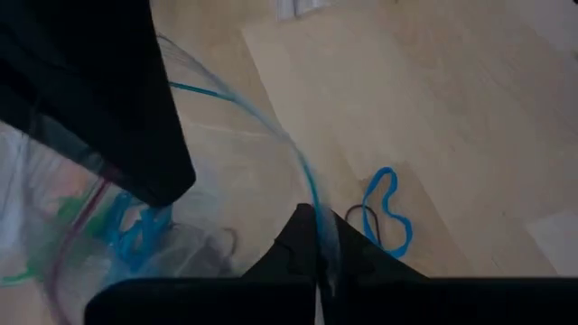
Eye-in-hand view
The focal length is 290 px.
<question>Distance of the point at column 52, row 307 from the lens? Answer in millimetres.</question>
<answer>Around 328 mm.</answer>
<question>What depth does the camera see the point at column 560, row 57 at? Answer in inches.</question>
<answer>Somewhere near 8.3 in.</answer>
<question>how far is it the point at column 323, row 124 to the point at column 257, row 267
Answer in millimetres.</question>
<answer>~217 mm</answer>
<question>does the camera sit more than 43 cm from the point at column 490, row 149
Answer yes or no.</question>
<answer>no</answer>
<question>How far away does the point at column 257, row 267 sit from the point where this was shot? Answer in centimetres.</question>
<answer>Its depth is about 6.1 cm.</answer>
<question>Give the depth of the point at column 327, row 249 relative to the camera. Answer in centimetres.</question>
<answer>Somewhere near 8.3 cm.</answer>
